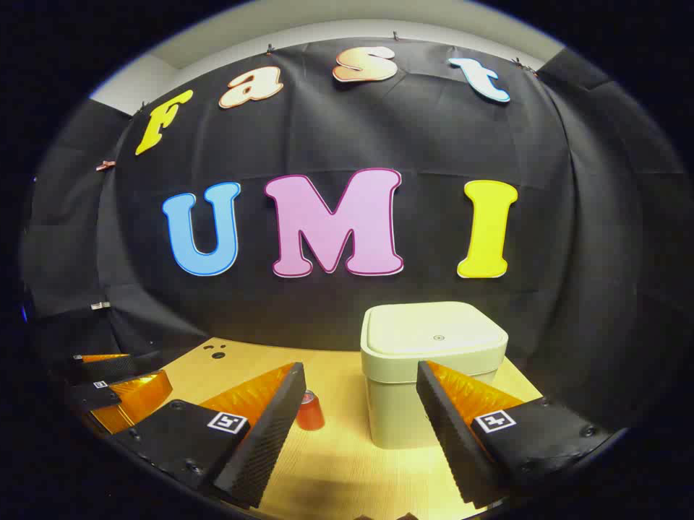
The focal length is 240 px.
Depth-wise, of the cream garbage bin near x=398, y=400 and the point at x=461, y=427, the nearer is the point at x=461, y=427.
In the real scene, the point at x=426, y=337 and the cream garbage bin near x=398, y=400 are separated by 10.3 cm, point to point.
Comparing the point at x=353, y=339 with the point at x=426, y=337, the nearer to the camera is the point at x=426, y=337.
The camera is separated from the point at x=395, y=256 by 58.3 cm.
